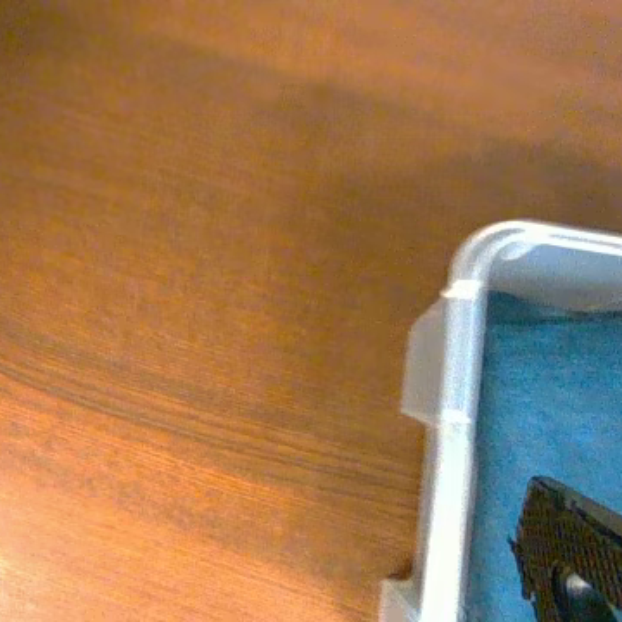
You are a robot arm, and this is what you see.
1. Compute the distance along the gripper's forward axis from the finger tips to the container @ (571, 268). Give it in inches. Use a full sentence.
Along where the gripper points, the separation between its tips and the container @ (571, 268) is 7 inches.
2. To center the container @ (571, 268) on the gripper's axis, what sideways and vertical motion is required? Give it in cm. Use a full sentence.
To center the container @ (571, 268) on the tool axis, the gripper moves 15 centimeters to the right and 2 centimeters down.
